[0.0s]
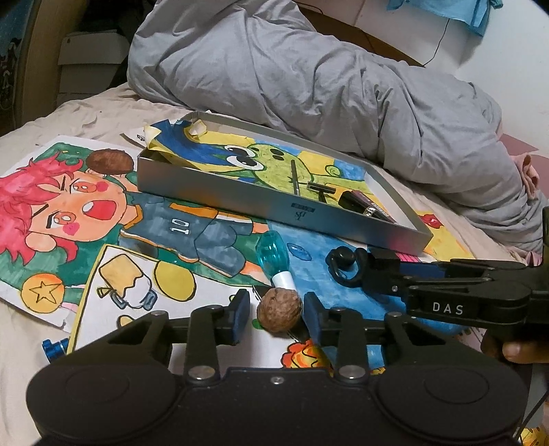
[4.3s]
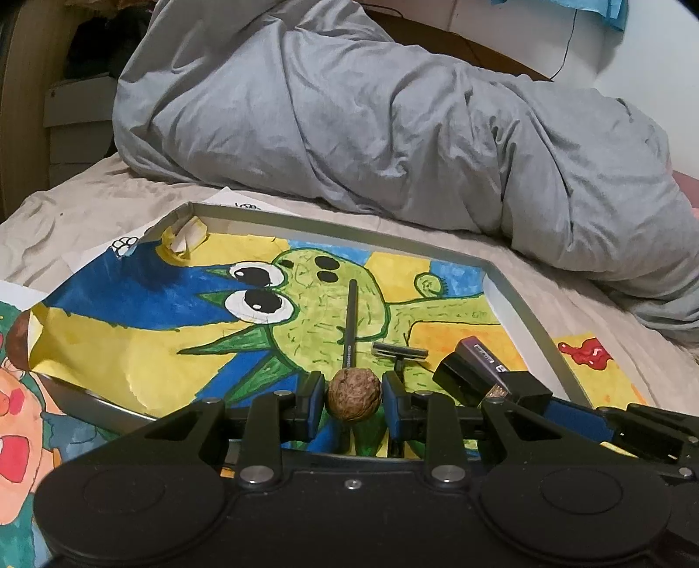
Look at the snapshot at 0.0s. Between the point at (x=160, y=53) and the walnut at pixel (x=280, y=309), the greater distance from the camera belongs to the point at (x=160, y=53).
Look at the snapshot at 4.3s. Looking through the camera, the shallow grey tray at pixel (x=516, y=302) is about 31 centimetres away.
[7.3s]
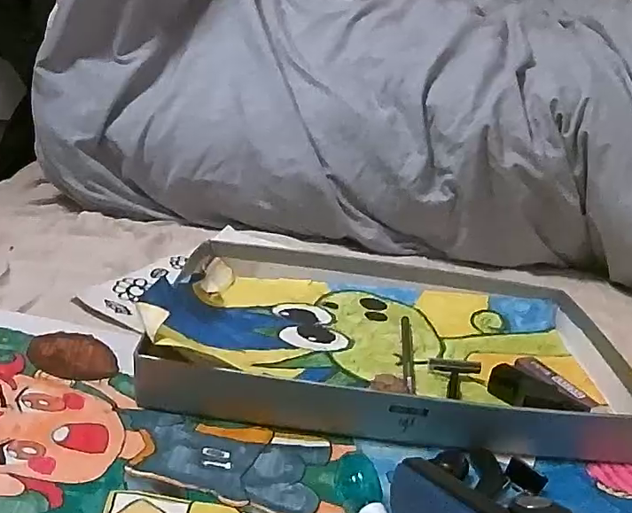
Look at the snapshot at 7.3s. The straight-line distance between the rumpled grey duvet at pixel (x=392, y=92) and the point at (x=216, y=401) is 51 centimetres.
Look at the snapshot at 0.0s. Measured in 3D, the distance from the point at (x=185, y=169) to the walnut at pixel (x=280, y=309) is 15 centimetres.
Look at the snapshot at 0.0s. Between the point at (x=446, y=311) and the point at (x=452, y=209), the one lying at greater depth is the point at (x=452, y=209).
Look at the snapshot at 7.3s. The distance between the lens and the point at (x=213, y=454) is 36 centimetres.
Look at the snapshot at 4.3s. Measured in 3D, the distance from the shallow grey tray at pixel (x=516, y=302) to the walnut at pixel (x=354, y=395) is 23 centimetres.
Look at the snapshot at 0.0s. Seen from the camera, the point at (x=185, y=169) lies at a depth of 22 centimetres.
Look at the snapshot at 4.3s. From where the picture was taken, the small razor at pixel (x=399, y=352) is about 23 centimetres away.
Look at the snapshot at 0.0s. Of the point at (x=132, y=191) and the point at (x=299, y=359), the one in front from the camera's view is the point at (x=299, y=359).
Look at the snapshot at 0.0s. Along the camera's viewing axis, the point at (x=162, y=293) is 14 centimetres out.
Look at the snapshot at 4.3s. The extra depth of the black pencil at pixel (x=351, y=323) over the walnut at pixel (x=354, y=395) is 11 centimetres.
